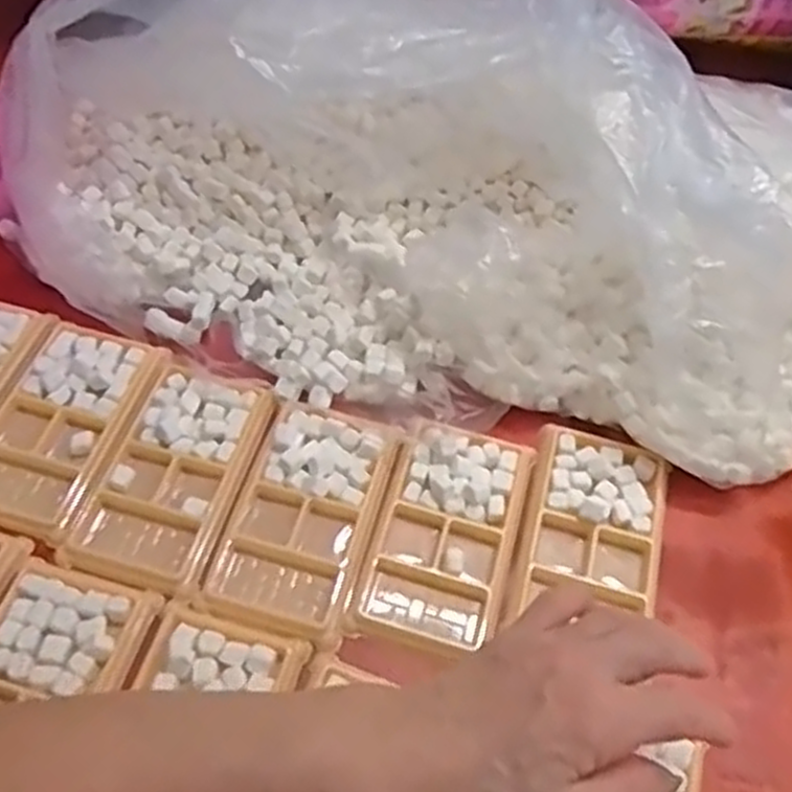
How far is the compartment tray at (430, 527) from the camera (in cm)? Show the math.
Opposite edges: (475, 433), (413, 646)
True size: about 12.7 cm
Size in pixels = sqrt((475 - 413)^2 + (646 - 433)^2) = 222 px
Focal length: about 840 px
Depth = focal length * true size / size in pixels = 840 * 12.7 / 222 = 48.1 cm
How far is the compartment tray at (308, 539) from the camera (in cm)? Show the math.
Opposite edges: (340, 413), (264, 627)
True size: about 13.2 cm
Size in pixels = sqrt((340 - 264)^2 + (627 - 413)^2) = 227 px
Depth = focal length * true size / size in pixels = 840 * 13.2 / 227 = 48.8 cm
